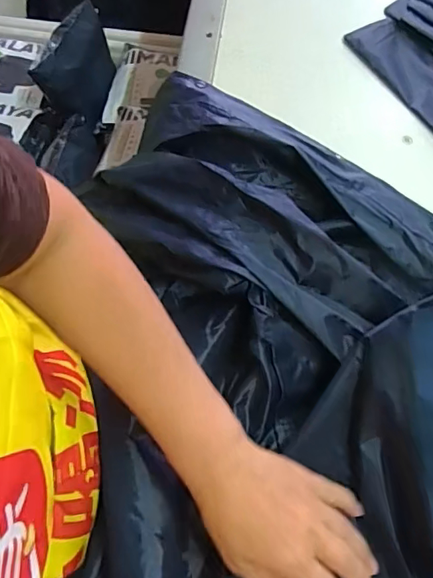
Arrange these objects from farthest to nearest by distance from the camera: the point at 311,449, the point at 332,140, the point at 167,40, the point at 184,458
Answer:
the point at 167,40 → the point at 332,140 → the point at 311,449 → the point at 184,458

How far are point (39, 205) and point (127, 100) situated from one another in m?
0.891

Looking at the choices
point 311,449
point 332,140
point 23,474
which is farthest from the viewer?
point 332,140

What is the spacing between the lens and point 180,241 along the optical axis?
454 millimetres

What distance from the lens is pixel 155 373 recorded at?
0.360 meters

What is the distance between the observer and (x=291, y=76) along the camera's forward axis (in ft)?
1.959

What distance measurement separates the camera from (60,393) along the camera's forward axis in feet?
1.288

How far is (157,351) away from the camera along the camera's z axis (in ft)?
1.179

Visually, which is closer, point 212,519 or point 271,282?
point 212,519

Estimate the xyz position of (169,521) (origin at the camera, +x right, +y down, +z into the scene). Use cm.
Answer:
(-3.4, 16.3, 40.8)

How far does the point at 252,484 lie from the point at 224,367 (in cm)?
10.3

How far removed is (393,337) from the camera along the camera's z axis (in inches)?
16.39

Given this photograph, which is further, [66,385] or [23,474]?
[66,385]

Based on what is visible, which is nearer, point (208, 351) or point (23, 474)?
point (23, 474)

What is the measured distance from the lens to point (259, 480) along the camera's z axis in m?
0.375

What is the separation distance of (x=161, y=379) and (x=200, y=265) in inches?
4.82

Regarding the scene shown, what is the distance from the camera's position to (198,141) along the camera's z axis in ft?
1.682

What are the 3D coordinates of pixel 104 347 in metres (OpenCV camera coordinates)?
(-0.077, 0.035, 0.354)

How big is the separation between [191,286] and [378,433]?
0.211 metres

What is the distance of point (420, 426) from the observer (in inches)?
16.73

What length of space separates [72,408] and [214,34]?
509 mm

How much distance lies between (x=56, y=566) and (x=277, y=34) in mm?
627

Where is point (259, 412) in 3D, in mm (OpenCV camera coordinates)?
(38, 97, 441)
